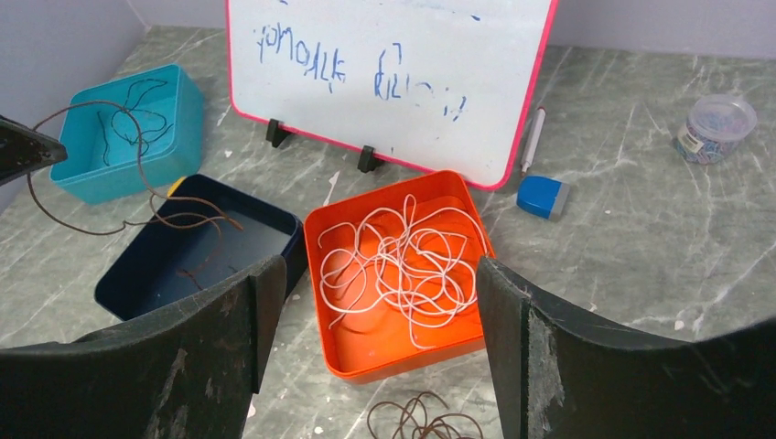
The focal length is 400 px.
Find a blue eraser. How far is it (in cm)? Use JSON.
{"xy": [543, 192], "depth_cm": 44.8}
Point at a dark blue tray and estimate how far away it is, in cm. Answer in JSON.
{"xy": [141, 285], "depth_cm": 48.7}
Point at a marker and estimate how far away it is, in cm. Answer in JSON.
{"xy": [540, 114], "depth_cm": 51.4}
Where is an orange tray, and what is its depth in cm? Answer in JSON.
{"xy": [370, 352], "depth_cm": 41.3}
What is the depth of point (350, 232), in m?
0.48
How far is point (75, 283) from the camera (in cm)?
51.5
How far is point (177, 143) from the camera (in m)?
0.53
